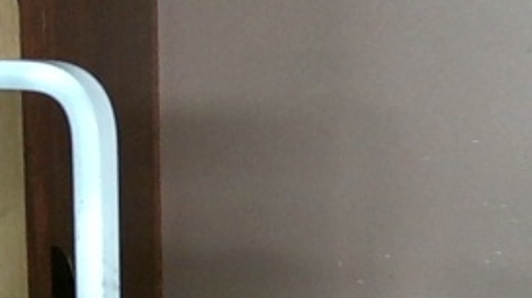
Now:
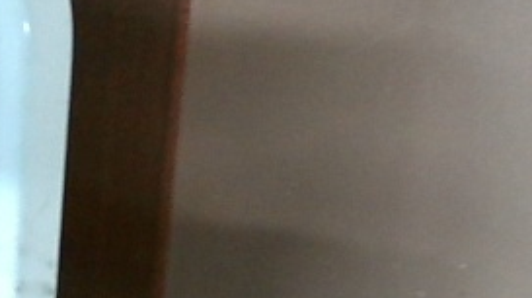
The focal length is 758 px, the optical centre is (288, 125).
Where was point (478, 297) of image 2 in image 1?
[402, 277]
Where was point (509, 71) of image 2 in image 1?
[399, 109]
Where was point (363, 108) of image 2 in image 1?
[298, 150]
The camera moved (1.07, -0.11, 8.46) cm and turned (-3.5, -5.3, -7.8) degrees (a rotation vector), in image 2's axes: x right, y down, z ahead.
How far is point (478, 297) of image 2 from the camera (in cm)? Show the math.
Same point in image 1: (402, 277)
Lens distortion: small
Corrected for the turn = (402, 277) rotated by (3.5, 5.3, 7.8) degrees = (454, 251)
Disparity in y = 251 - 297 = -46 px
Pixels from centre = 251 - 125 = 126 px
Depth = (focal length * move down - pixels from centre * move ahead) / disparity = (758 * (-0.11) - 126 * 8.46) / (-46) = (-83.38 - 1065.96) / (-46) = -1149.34 / (-46) = 25.0 cm
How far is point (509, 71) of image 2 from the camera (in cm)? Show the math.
Same point in image 1: (399, 109)
Lens distortion: small
Corrected for the turn = (399, 109) rotated by (3.5, 5.3, 7.8) degrees = (476, 82)
Disparity in x = 476 - 509 = -33 px
Pixels from centre = 476 - 288 = 188 px
Depth = (focal length * move right - pixels from centre * move ahead) / disparity = (758 * 1.07 - 188 * 8.46) / (-33) = (811.06 - 1590.48) / (-33) = -779.42 / (-33) = 23.6 cm
